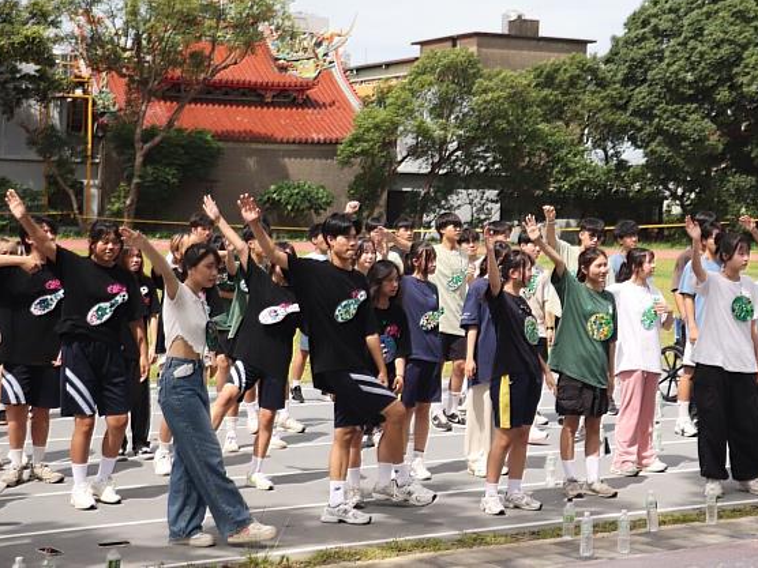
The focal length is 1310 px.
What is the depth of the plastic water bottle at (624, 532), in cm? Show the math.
Opposite edges: (624, 509), (623, 555)
Real size ≈ 26.5 cm
Size in pixels = √((624 - 623)² + (555 - 509)²) = 46 px
Distance from the camera = focal length · real size / size in pixels = 1310 · 26.5 / 46 = 754.7 cm
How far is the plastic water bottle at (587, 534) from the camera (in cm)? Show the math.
Opposite edges: (586, 511), (586, 558)
Real size ≈ 27.3 cm
Size in pixels = 558 - 511 = 47 px
Distance from the camera = focal length · real size / size in pixels = 1310 · 27.3 / 47 = 760.9 cm
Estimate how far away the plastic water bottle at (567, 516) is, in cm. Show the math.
Opposite edges: (569, 499), (568, 538)
Real size ≈ 24.7 cm
Size in pixels = √((569 - 568)² + (538 - 499)²) = 39 px
Distance from the camera = focal length · real size / size in pixels = 1310 · 24.7 / 39 = 829.7 cm
